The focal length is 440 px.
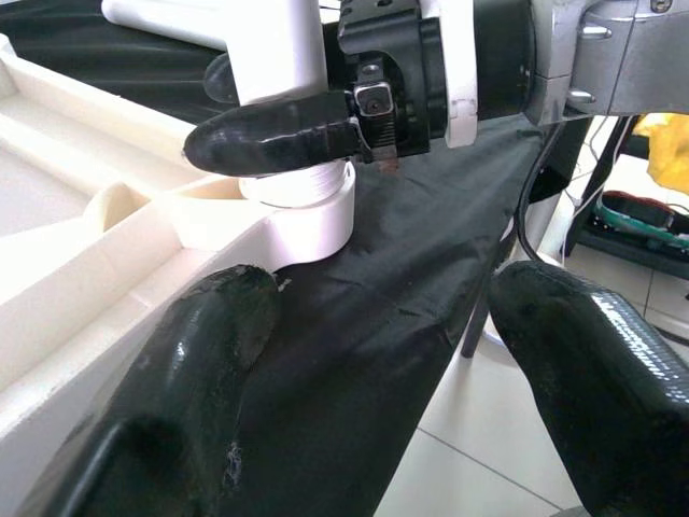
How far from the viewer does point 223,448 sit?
0.228ft

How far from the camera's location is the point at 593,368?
66 millimetres

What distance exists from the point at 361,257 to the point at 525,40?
0.403ft

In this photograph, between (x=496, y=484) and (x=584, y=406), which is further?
(x=496, y=484)

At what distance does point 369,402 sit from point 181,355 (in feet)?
0.376

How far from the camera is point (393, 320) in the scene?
19.6 cm

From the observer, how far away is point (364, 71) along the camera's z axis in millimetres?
142

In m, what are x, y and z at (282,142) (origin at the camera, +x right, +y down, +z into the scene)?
(-0.022, -0.039, 0.145)

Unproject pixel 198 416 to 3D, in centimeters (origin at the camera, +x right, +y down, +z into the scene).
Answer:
(-2.1, 2.2, 6.2)

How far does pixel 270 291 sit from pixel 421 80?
0.090 m

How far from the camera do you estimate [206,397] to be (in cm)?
6.4

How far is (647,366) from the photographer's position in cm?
6.0

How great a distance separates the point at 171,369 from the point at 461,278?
0.173m

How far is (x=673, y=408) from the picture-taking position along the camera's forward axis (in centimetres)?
5.5

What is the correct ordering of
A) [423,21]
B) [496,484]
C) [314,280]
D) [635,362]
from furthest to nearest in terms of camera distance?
[496,484] → [314,280] → [423,21] → [635,362]

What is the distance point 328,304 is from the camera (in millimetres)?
204

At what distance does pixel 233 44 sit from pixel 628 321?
5.47 inches

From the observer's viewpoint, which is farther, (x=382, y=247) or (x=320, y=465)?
(x=382, y=247)

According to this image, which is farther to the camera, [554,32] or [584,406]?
[554,32]

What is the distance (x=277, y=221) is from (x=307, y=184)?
0.025 m

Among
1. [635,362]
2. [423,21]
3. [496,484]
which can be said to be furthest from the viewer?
[496,484]

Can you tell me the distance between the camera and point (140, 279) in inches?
6.77

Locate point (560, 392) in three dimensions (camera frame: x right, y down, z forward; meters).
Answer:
(0.035, 0.022, 0.073)
